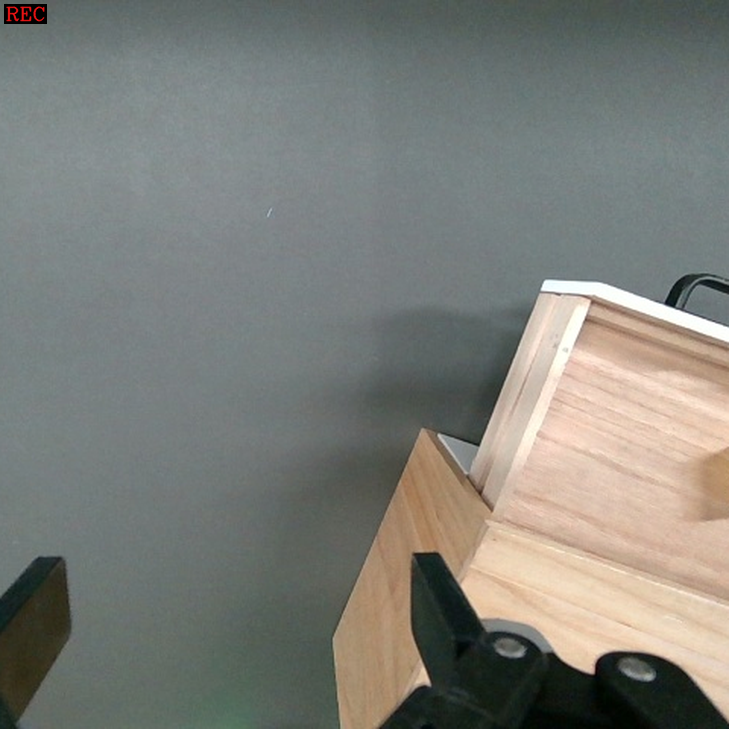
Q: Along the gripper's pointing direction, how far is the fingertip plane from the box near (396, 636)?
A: About 0.288 meters
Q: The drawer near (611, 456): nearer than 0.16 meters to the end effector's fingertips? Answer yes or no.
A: No
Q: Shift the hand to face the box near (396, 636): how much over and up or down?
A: 0.103 meters to the right and 0.175 meters down
